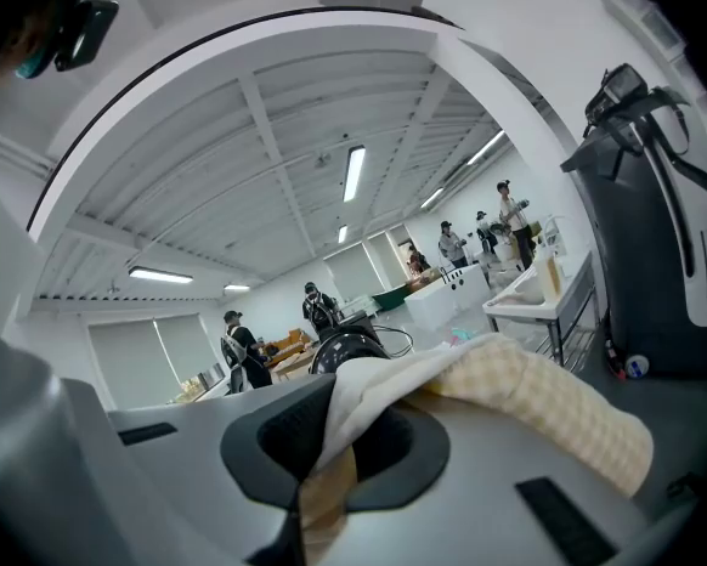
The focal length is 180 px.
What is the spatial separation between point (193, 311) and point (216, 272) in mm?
2127

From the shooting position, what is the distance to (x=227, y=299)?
4920 millimetres

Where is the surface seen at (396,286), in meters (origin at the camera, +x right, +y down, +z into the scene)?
(1.303, 0.092, 5.466)

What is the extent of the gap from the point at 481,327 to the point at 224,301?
635.3 cm

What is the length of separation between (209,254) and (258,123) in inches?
101.45

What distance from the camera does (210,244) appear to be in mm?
2488

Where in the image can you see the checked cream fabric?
(524, 396)

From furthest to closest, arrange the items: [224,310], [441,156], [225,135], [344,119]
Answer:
[224,310] → [441,156] → [344,119] → [225,135]

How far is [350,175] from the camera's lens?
222.2 centimetres

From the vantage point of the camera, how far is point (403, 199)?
494.7cm

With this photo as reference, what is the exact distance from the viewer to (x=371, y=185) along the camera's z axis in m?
3.432

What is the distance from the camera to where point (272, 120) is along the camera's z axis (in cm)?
124.7

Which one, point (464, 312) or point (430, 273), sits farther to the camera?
point (430, 273)

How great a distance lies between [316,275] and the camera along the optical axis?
5278 mm

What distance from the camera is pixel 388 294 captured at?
5.523 metres

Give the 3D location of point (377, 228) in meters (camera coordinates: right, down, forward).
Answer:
(0.725, -1.635, 5.411)

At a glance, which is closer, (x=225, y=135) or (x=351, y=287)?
(x=225, y=135)

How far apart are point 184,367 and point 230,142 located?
16.153 feet
